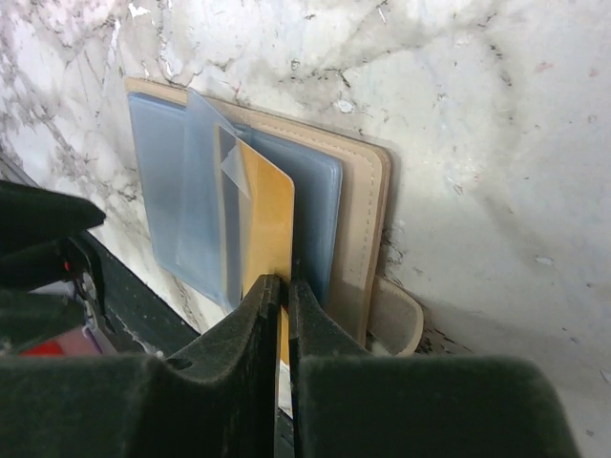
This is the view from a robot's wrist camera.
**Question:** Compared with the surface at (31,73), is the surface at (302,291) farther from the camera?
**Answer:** No.

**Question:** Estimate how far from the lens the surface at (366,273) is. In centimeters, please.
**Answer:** 12.7 cm.

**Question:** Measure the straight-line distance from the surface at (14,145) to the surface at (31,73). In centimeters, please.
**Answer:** 19.4 cm.

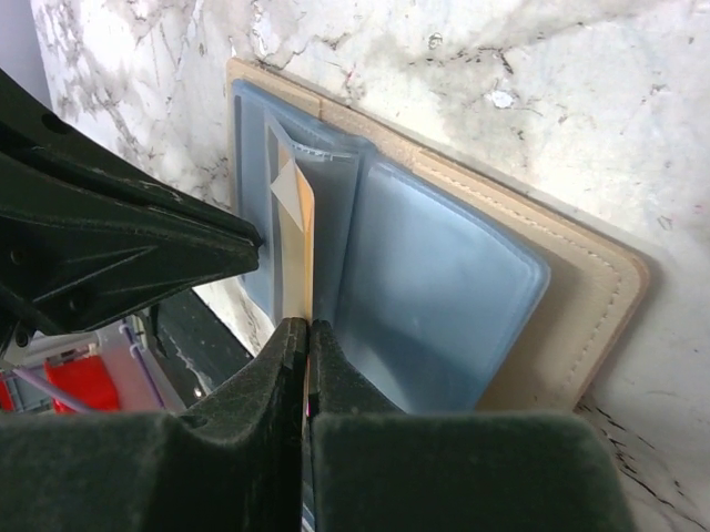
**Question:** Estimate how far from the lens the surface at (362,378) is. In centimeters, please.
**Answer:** 9.5 cm.

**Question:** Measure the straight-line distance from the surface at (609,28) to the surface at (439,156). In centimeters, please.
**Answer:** 4.5 cm.

